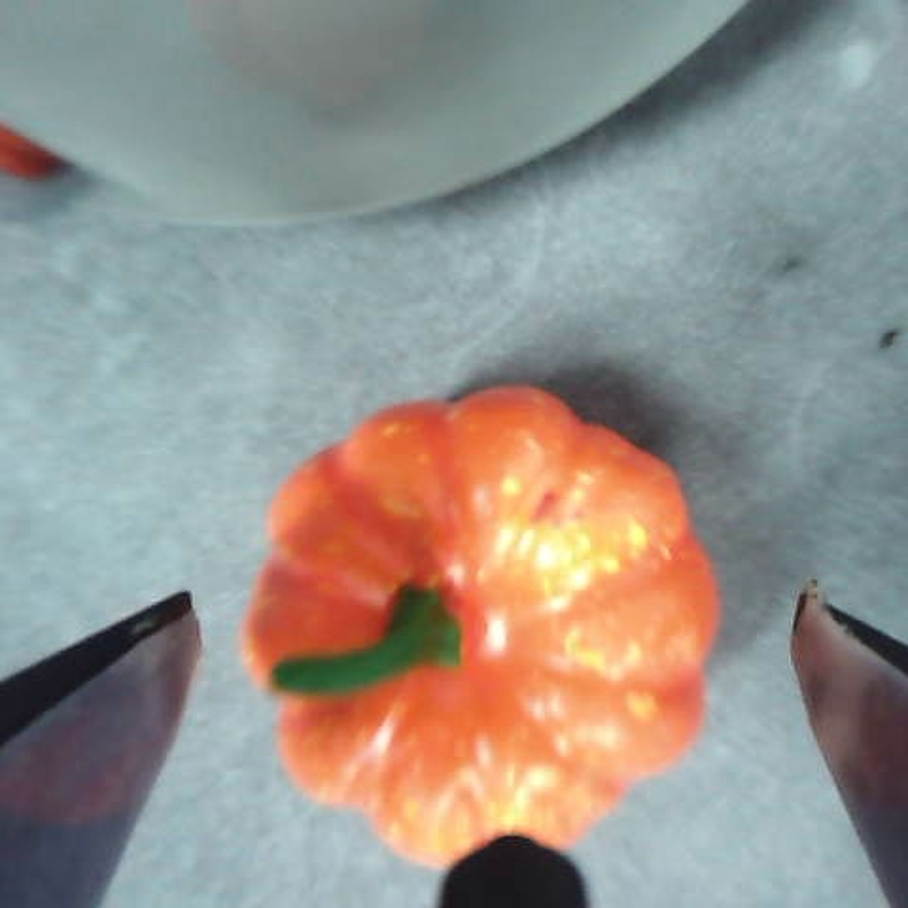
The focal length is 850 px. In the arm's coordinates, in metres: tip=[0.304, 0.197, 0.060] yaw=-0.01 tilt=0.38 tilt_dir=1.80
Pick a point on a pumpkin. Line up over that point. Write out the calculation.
Pumpkin: at (485, 615)
Where the gripper would land: (499, 613)
Gap right in the picture ≈ -0.002 m
Gap up in the picture ≈ -0.001 m
Picture right, in the arm's axes = (cos(yaw), sin(yaw)) = (cos(-0.01), sin(-0.01)) = (1.000, -0.010)
Picture up, in the arm's axes = (-sin(yaw), cos(yaw)) = (0.010, 1.000)
Move = gap right × picture right + gap up × picture up = -0.002 × (1.000, -0.010) + (-0.001) × (0.010, 1.000) = (-0.002, -0.001) m
New position = tip + move = (0.304, 0.197) + (-0.002, -0.001) = (0.302, 0.196) m
Distance to move = √((-0.002)² + (-0.001)²) = 0.002 m
Already lined up (within 0.02 m)? 0.002 < 0.02, so yes
